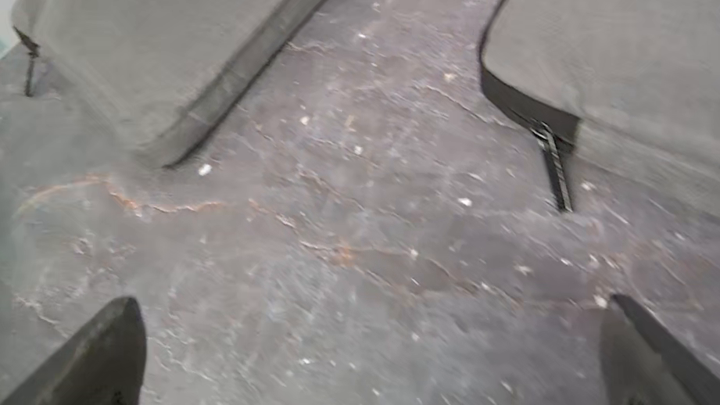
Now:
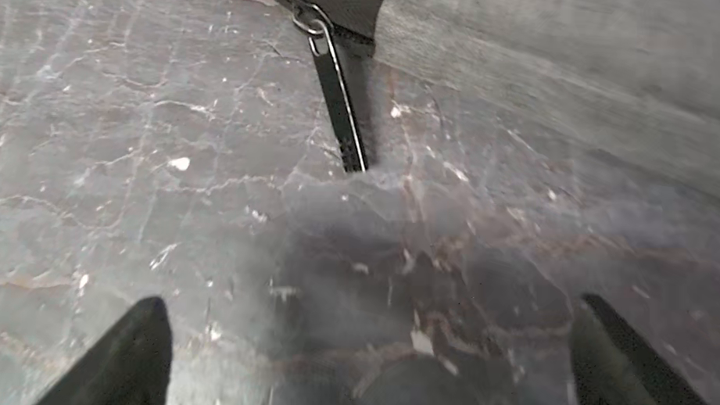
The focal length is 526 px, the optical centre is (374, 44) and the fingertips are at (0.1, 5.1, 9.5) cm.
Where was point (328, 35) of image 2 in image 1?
[550, 139]
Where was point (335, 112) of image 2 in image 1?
[552, 179]
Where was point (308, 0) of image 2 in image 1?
[540, 120]
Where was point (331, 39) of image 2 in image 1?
[552, 141]
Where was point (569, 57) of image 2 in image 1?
[679, 151]
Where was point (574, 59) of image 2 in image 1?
[682, 153]
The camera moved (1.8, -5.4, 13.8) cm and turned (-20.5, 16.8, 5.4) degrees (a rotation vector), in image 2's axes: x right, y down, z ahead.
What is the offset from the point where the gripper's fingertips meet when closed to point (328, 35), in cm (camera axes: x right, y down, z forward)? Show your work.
Same point in image 1: (550, 139)
Lens distortion: small, but non-square pixels can throw off triangulation
Depth by eye ≈ 13.2 cm
Right of the camera = (x - centre x) * depth / focal length = (328 - 374) * 13.2 / 526 = -1.2 cm
Down from the camera = (y - centre y) * depth / focal length = (35 - 44) * 13.2 / 526 = -0.2 cm
Offset = (right, down, depth) - fingertips = (-1.2, -0.2, 13.2) - (0.1, 5.1, 9.5) = (-1.3, -5.3, 3.7) cm
Between the fingers? no
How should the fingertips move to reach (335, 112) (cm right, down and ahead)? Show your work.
Same point in image 1: (552, 179)
Lens distortion: small, but non-square pixels can throw off triangulation
Depth by eye ≈ 13.2 cm
Right of the camera = (x - centre x) * depth / focal length = (335 - 374) * 13.2 / 526 = -1.0 cm
Down from the camera = (y - centre y) * depth / focal length = (112 - 44) * 13.2 / 526 = 1.7 cm
Offset = (right, down, depth) - fingertips = (-1.0, 1.7, 13.2) - (0.1, 5.1, 9.5) = (-1.1, -3.4, 3.7) cm
Between the fingers? no
